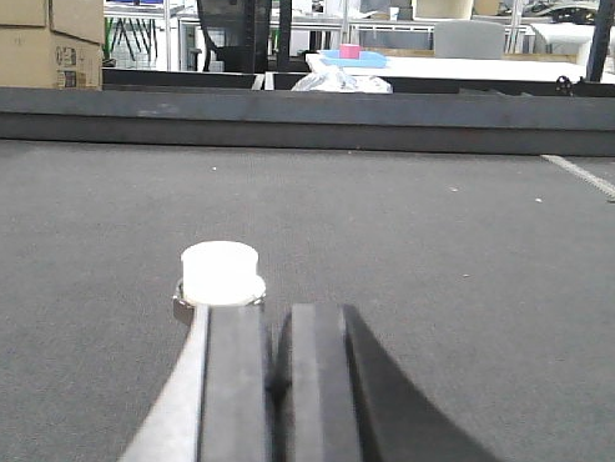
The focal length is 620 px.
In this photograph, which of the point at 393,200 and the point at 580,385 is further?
the point at 393,200

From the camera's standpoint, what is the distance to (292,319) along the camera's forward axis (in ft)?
0.346

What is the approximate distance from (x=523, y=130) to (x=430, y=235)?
42.4 centimetres

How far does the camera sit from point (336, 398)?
9.1cm

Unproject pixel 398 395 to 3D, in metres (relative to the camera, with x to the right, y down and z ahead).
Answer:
(0.013, 0.023, 0.089)

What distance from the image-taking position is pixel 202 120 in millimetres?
887

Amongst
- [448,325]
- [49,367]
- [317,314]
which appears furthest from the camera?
[448,325]

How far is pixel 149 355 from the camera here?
1.317 feet

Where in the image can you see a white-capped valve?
(220, 274)

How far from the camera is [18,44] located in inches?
33.34

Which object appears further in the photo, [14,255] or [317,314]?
[14,255]

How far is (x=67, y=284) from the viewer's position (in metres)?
0.486

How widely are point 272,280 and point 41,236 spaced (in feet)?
0.753

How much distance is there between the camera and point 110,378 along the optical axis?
0.378 metres

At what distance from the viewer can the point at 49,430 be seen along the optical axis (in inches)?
13.15

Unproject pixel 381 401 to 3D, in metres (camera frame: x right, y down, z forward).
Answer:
(0.010, 0.023, 0.087)

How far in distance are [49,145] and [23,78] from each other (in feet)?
0.360
